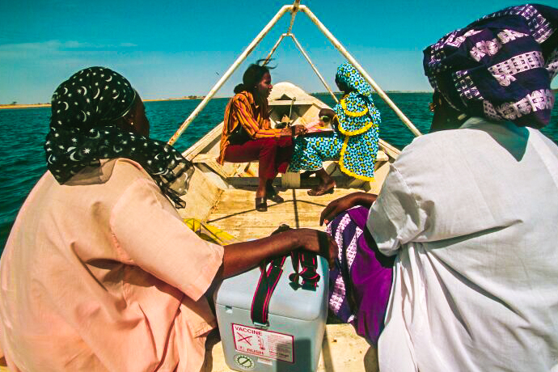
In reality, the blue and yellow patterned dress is 0.56 meters wide.
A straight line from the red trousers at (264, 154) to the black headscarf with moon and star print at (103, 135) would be 1.37 meters long.
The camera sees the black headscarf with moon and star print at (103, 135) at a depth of 0.88 meters.
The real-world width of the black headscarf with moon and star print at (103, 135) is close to 0.42 meters.
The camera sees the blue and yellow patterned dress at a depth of 2.37 meters.
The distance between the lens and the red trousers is 2.21 meters.
